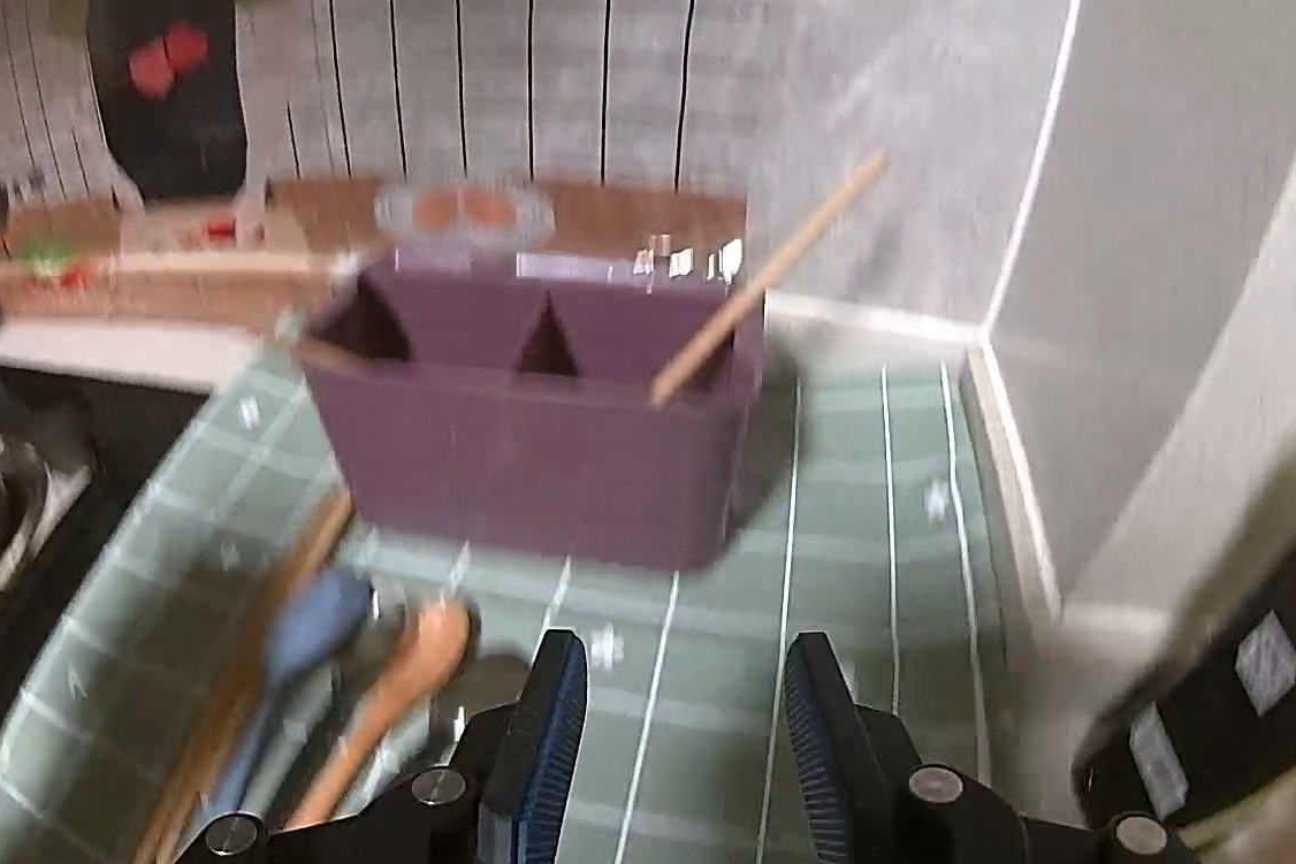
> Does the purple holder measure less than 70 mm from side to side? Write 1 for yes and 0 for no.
0
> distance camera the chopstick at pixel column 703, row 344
Roughly 295 mm.
